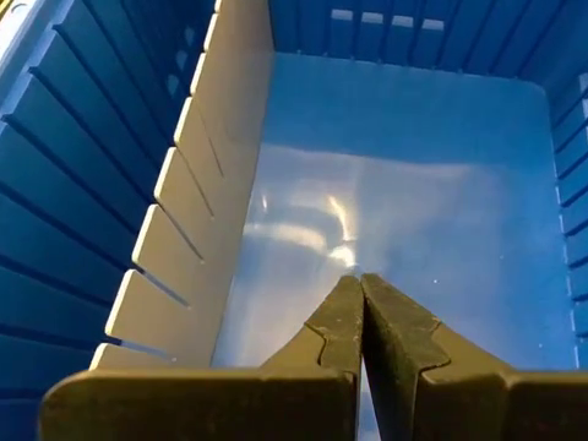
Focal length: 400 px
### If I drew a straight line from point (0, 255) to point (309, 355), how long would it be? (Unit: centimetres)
That's roughly 19.7 centimetres.

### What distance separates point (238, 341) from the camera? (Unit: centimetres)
Somewhere near 29.6 centimetres.

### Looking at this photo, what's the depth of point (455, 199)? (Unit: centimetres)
Depth: 32.8 centimetres.

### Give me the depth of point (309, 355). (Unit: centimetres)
It's roughly 6.2 centimetres from the lens.

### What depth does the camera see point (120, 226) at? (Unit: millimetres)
That's 284 millimetres.

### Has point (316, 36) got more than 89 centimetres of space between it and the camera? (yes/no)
no

